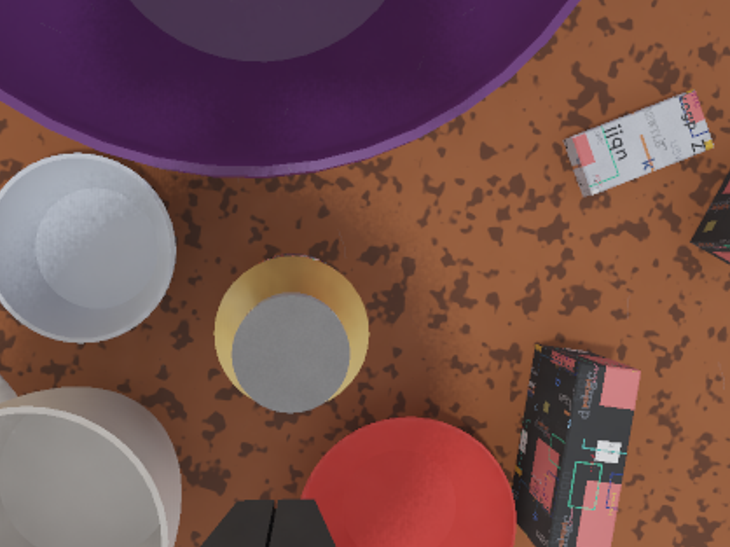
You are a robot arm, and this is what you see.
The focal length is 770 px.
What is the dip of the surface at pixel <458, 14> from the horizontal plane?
About 51°.
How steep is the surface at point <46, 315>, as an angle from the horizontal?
About 71°.
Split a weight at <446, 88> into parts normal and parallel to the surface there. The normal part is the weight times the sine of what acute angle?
About 23°.
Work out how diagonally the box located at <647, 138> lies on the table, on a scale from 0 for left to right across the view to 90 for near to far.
About 21°.
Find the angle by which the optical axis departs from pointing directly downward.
About 5°.
